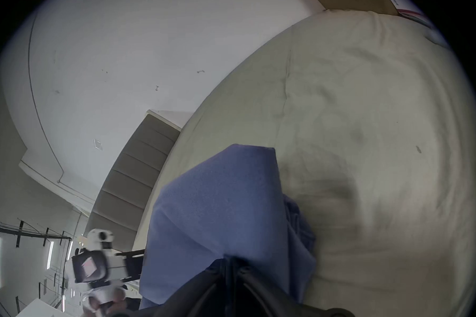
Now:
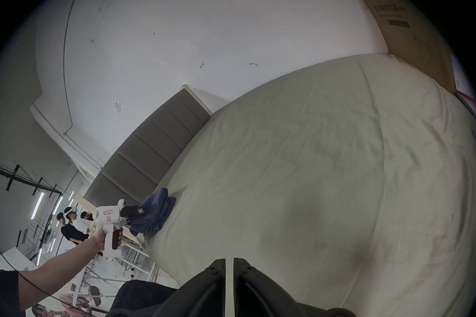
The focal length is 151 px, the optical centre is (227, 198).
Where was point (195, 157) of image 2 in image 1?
[165, 177]
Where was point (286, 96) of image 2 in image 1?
[224, 93]
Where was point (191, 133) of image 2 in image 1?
[165, 153]
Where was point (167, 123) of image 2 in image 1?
[140, 151]
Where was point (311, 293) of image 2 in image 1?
hidden
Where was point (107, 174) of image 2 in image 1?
[99, 212]
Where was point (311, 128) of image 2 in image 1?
[229, 119]
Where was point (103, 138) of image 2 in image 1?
[95, 177]
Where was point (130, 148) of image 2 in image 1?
[112, 183]
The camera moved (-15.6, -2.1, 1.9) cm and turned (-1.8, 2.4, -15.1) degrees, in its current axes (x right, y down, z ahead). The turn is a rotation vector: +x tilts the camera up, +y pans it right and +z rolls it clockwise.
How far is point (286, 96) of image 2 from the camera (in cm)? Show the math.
Match in image 1: (224, 93)
Lens distortion: too large to triangulate
Estimated depth ≈ 47.9 cm
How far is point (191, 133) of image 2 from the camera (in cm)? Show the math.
Match in image 1: (165, 153)
Lens distortion: too large to triangulate
Estimated depth ≈ 106.5 cm
